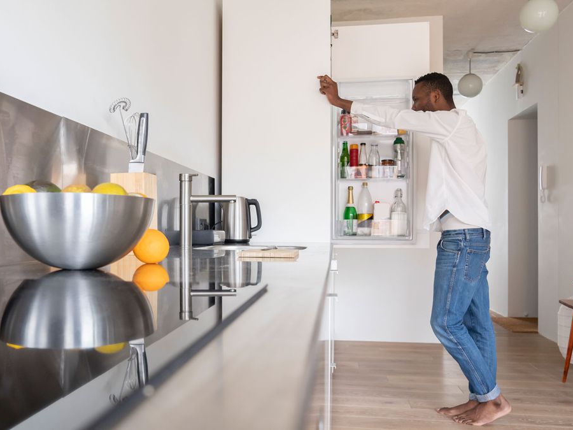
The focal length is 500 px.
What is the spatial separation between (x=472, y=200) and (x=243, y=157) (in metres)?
1.22

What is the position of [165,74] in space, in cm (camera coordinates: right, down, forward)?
(-47, -55, 193)

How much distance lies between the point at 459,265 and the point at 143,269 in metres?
1.85

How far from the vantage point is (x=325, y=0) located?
2.83 metres

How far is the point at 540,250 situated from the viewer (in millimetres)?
4515

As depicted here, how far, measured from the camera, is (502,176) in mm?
5550

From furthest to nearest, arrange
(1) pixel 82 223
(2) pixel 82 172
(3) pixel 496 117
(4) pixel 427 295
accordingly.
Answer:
(3) pixel 496 117, (4) pixel 427 295, (2) pixel 82 172, (1) pixel 82 223

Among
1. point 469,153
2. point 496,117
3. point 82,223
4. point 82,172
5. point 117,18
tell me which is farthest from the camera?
point 496,117

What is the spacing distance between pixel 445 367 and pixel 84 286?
2950 mm

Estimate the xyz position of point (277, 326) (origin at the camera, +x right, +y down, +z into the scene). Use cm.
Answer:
(-1, 8, 35)

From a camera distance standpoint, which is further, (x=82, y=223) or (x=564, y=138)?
(x=564, y=138)

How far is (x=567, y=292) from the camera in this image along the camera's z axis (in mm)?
3961

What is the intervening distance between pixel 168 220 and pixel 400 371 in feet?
6.04

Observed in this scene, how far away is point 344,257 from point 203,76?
1.81 meters

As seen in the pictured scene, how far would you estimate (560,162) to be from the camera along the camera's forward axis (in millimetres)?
4057

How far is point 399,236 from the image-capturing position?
3213 millimetres

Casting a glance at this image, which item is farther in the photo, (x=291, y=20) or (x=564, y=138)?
(x=564, y=138)

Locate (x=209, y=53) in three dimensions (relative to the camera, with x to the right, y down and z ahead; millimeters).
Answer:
(-428, -895, 2749)

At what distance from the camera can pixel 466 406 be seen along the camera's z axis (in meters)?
2.41

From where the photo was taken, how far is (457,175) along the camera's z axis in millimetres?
2437

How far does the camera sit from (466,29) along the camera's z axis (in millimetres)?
4409

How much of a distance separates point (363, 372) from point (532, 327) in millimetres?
2525

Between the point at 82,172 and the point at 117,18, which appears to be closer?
the point at 82,172
